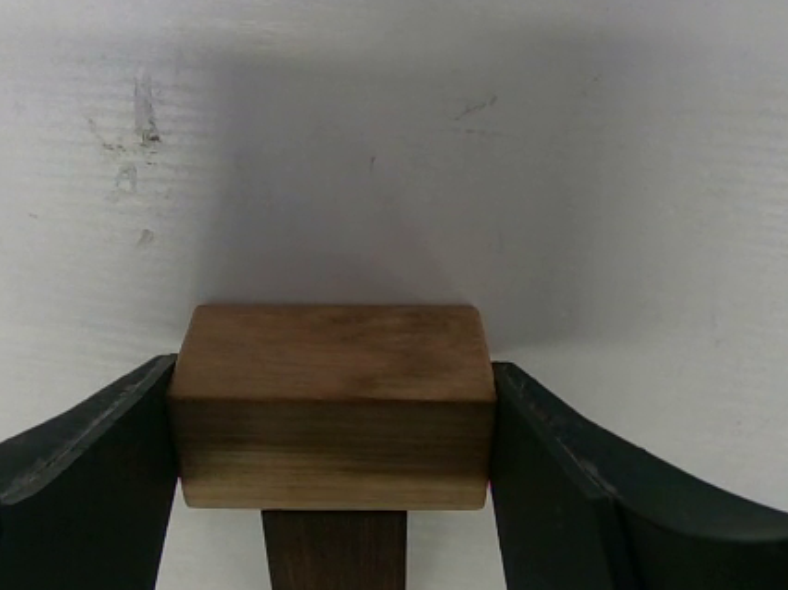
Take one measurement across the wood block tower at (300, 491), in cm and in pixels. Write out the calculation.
True size ≈ 5.7 cm
Edge pixels: (185, 491), (485, 491)
Apparent size = 485 - 185 = 300 px
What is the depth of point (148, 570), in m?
0.123
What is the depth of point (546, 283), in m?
0.147
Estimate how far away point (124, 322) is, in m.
0.156
